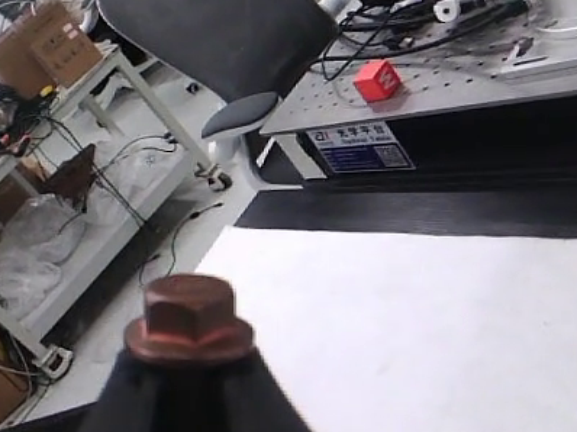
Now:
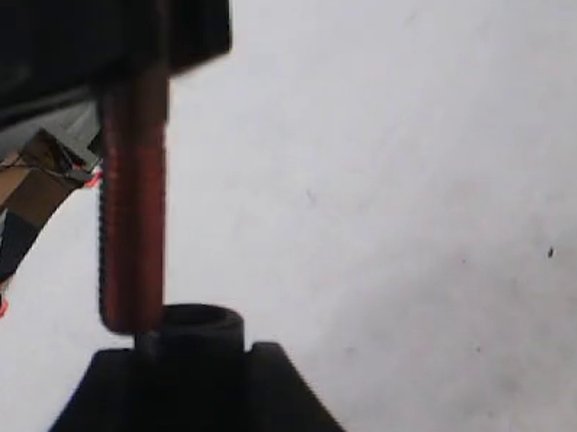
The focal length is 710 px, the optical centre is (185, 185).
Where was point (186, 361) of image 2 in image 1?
moved
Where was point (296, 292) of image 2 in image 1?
out of view
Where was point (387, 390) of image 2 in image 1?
out of view
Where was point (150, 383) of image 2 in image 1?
on the gripper
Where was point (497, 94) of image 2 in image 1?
out of view
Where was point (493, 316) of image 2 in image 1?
out of view
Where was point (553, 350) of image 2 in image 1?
out of view
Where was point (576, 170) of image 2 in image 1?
out of view
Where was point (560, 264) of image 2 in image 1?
out of view
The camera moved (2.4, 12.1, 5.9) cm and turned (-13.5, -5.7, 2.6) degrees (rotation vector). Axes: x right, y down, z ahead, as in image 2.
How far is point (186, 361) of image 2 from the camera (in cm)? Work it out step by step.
In image 1: it moved, so can't triangulate
Depth ≈ 10.4 cm
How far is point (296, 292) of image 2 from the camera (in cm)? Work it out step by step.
In image 1: out of view, so can't triangulate
Depth ≈ 41.5 cm
